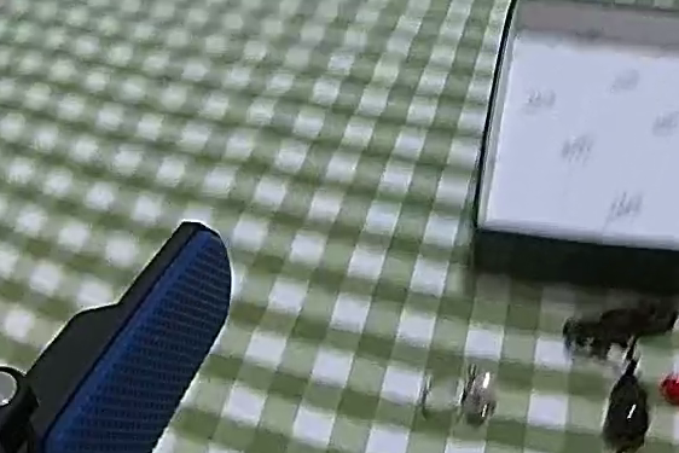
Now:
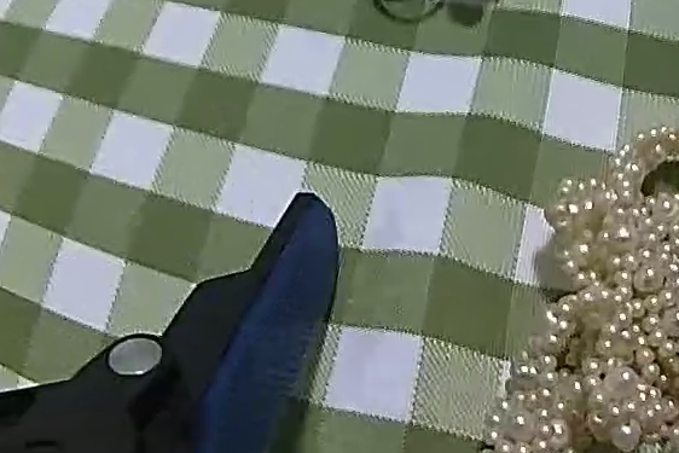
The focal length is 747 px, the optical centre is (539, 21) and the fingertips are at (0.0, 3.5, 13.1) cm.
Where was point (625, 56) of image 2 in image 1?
[563, 440]
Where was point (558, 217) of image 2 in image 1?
out of view
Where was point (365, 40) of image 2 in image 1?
[421, 432]
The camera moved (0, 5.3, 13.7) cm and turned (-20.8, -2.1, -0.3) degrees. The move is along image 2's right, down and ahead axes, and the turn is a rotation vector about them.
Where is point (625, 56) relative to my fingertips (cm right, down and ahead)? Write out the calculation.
Same point in image 1: (563, 440)
Lens distortion: too large to triangulate
Estimated depth ≈ 15.3 cm
Right of the camera = (x - centre x) · depth / focal length = (625 - 539) · 15.3 / 747 = 1.8 cm
Down from the camera = (y - centre y) · depth / focal length = (56 - 21) · 15.3 / 747 = 0.7 cm
Offset = (right, down, depth) - fingertips = (1.8, 0.7, 15.3) - (0.0, 3.5, 13.1) = (1.8, -2.8, 2.2) cm
Would closing now pinch that exact spot? no
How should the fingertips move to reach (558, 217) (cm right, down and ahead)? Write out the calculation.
Same point in image 1: out of view, so can't triangulate
Estimated depth ≈ 12.2 cm
Right of the camera = (x - centre x) · depth / focal length = (558 - 539) · 12.2 / 747 = 0.3 cm
Down from the camera = (y - centre y) · depth / focal length = (217 - 21) · 12.2 / 747 = 3.2 cm
Offset = (right, down, depth) - fingertips = (0.3, 3.2, 12.2) - (0.0, 3.5, 13.1) = (0.3, -0.3, -0.9) cm
Would closing now pinch that exact spot? yes
